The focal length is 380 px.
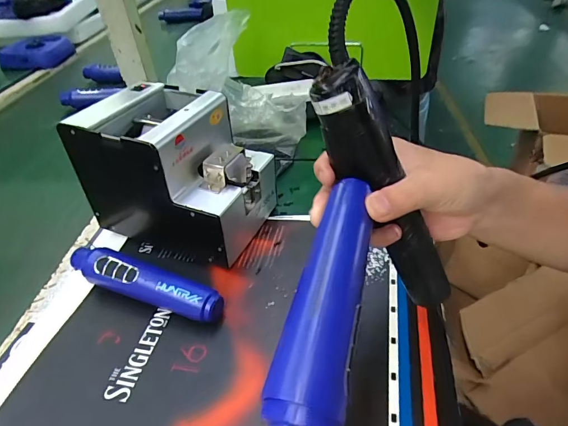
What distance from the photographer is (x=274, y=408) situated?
170mm

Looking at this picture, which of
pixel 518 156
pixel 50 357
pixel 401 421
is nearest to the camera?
pixel 401 421

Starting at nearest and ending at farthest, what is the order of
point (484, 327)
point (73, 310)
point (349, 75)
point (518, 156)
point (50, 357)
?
point (349, 75) < point (50, 357) < point (73, 310) < point (484, 327) < point (518, 156)

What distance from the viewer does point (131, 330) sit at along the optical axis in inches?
14.31

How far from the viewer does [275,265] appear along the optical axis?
0.411 metres

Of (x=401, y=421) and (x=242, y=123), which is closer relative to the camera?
(x=401, y=421)

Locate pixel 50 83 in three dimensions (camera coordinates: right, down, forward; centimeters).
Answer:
(-56.9, -31.7, 93.5)

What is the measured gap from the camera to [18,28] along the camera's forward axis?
1.062 m

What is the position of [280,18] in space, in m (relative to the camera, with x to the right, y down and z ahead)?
(-0.006, -0.303, 0.597)

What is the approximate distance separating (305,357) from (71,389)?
9.73 inches

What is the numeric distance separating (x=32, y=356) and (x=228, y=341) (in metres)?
0.176

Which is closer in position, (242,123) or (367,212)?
(367,212)

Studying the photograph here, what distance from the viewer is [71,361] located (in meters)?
0.339

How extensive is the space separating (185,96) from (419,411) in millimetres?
392

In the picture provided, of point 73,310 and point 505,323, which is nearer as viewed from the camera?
point 73,310

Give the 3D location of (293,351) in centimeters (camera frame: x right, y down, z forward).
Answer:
(0.5, 6.8, 18.7)

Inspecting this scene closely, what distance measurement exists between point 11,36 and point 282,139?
1.011 m

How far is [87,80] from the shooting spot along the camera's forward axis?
36.17 inches

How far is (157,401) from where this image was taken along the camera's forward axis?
0.311m

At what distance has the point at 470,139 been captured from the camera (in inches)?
74.54

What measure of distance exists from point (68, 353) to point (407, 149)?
1.121 feet

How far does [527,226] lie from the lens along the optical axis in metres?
0.320
